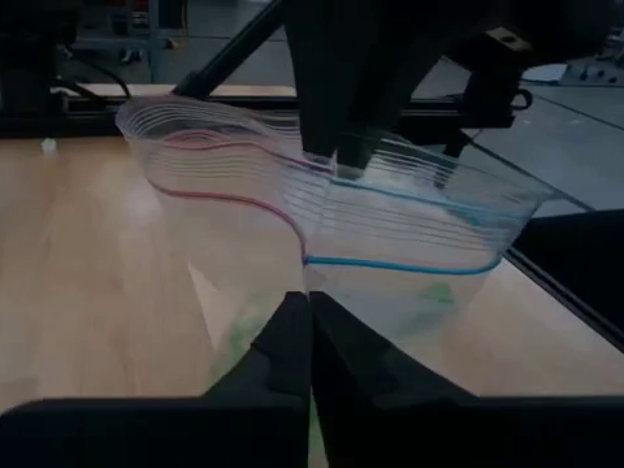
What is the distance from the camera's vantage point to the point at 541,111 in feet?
12.405

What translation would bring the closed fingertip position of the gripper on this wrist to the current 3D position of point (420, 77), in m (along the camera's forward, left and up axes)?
(0.050, -0.040, 0.078)

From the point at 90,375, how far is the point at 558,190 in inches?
102.00

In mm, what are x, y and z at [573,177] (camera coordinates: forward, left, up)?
(2557, -1505, 325)

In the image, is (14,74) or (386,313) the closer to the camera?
(386,313)

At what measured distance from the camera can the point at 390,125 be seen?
0.538 feet

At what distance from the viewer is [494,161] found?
2.598 m

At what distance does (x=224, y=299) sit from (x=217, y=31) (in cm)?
418.5

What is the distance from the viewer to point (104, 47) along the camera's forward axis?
2.542m

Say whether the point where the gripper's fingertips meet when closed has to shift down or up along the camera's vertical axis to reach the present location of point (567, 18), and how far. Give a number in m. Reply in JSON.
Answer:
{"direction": "up", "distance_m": 0.103}

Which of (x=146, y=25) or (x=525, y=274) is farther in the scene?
(x=146, y=25)

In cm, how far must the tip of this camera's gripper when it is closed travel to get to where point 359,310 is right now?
16.6

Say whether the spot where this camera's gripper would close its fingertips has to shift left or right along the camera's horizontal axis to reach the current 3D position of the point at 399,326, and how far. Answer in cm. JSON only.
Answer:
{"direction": "right", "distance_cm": 5.3}

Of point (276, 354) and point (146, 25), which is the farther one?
point (146, 25)

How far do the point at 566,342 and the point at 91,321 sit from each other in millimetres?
290

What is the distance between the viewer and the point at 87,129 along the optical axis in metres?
0.413

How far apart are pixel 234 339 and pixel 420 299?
0.427ft

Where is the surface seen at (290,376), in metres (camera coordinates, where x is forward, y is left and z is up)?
(0.064, 0.003, -0.022)

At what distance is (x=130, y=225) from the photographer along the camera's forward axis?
0.304 meters

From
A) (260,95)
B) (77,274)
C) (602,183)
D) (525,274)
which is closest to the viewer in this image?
(77,274)

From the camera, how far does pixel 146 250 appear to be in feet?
0.930

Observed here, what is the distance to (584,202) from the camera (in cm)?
225.8

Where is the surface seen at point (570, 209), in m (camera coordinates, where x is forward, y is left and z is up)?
(2.154, -1.249, 0.116)

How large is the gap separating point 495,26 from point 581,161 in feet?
10.271

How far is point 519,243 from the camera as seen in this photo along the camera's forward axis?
37.6 centimetres

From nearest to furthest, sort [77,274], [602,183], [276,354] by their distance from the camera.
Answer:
[276,354] < [77,274] < [602,183]

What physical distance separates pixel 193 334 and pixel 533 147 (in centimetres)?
317.2
